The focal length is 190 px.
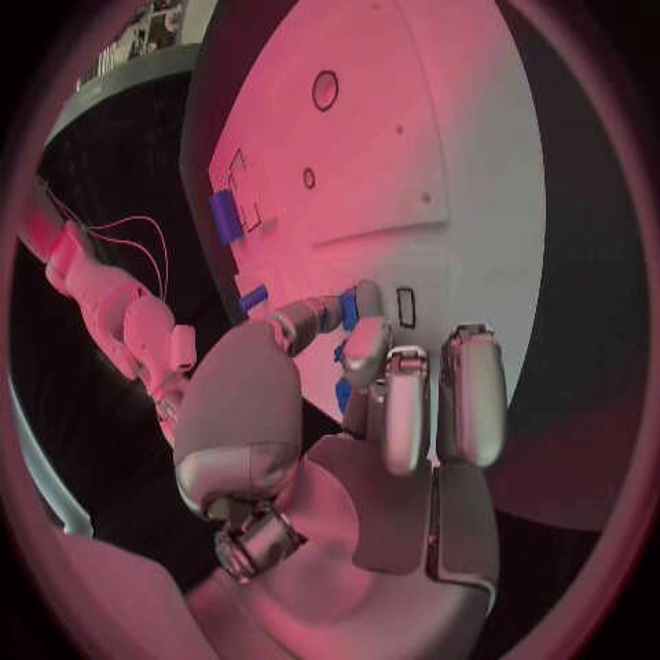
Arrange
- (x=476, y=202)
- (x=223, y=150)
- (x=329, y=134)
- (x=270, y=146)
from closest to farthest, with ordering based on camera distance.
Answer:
(x=476, y=202) < (x=329, y=134) < (x=270, y=146) < (x=223, y=150)

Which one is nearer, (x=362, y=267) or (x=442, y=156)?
(x=442, y=156)

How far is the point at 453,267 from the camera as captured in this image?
3.55 inches

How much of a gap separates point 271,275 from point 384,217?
6.33 inches

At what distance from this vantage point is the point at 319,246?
149mm

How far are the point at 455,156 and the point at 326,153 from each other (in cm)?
7.9

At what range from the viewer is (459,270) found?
3.47 inches

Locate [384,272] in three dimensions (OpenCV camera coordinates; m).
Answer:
(0.034, -0.030, 0.120)

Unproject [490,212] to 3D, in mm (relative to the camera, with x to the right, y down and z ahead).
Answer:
(77, -46, 65)

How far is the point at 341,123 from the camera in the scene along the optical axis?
8.7 centimetres

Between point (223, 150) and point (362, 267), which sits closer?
point (362, 267)

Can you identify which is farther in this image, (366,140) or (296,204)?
(296,204)

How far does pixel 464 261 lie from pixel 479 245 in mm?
11

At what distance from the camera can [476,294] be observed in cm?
8.7

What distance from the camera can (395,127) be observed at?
0.071 metres

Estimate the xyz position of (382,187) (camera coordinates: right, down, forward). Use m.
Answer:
(0.028, -0.063, 0.091)

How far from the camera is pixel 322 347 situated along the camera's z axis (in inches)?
8.68

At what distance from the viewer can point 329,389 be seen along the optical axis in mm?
255

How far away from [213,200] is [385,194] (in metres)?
0.227

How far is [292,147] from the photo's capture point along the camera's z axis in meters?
0.117

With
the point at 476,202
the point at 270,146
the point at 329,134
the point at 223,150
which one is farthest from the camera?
the point at 223,150

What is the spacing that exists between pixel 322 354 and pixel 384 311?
0.113 metres
